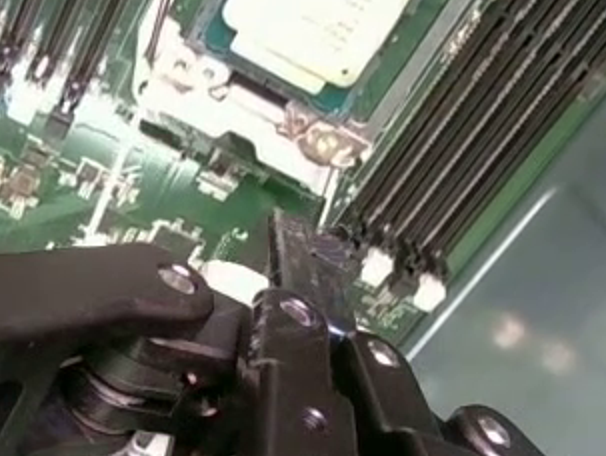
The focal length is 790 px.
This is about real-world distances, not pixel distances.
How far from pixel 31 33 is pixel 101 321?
0.144 meters

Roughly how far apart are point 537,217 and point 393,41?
7.1 centimetres

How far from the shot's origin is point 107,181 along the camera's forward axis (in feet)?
0.795

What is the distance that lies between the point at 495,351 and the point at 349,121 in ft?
0.267

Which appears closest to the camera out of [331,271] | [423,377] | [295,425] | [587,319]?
[295,425]

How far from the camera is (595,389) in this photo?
0.650 ft

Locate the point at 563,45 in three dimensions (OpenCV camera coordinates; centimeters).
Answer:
(7.3, -5.1, 23.5)

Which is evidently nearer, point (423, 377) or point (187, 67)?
point (187, 67)

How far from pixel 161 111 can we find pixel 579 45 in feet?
0.391

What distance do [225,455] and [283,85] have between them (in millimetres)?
147

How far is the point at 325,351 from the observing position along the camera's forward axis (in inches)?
4.52

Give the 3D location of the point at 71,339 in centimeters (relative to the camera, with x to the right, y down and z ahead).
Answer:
(-2.8, 1.3, 9.3)

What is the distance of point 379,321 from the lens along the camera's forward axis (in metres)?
0.277

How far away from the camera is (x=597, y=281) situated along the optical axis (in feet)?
0.708

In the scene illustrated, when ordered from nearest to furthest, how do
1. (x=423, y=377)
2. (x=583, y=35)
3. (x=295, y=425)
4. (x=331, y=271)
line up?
(x=295, y=425), (x=331, y=271), (x=583, y=35), (x=423, y=377)

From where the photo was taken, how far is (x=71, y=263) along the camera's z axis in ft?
0.335

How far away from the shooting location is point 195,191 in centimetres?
24.7

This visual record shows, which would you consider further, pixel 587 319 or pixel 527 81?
pixel 527 81

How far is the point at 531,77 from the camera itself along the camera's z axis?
0.237 m

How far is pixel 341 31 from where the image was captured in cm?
22.0

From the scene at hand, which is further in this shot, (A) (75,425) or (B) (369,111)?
(B) (369,111)

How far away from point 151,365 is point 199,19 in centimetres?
13.6

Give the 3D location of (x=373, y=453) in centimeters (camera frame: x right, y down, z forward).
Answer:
(1.0, 3.1, 10.7)
